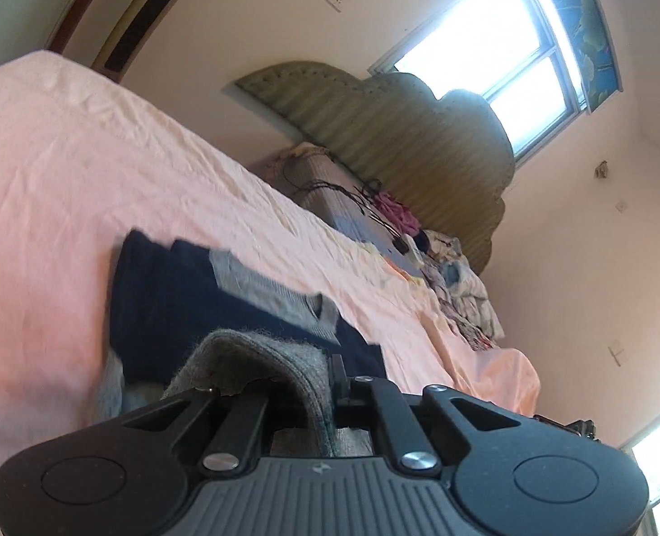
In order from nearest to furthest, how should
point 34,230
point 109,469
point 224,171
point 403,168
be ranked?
point 109,469, point 34,230, point 224,171, point 403,168

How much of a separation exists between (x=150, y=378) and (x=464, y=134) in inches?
67.21

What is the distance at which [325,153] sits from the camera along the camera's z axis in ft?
4.45

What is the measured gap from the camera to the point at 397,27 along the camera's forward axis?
113.0cm

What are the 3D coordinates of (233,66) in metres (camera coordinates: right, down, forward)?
(-0.351, -0.758, 1.073)

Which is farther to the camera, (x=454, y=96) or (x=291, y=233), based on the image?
(x=454, y=96)

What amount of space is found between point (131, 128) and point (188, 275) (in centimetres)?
24.0

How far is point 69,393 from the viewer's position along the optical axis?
0.477ft

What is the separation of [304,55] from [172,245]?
1.14m

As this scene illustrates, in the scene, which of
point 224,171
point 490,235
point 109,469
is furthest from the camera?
point 490,235

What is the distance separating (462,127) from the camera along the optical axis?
1485 mm

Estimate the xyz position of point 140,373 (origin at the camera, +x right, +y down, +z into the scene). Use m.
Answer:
(-0.128, 0.070, 0.197)

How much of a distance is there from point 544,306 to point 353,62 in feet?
6.45

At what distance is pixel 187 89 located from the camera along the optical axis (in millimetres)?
1078

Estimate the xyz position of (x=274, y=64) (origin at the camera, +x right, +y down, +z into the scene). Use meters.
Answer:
(-0.203, -0.779, 1.115)

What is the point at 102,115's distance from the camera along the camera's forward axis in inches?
12.93

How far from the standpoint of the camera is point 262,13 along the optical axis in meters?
0.96

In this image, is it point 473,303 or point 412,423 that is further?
point 473,303

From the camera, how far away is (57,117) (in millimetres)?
258

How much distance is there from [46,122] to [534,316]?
256.8 centimetres

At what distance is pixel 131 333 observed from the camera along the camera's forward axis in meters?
0.21

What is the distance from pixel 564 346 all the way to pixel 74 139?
8.182 ft

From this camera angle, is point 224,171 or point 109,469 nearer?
point 109,469
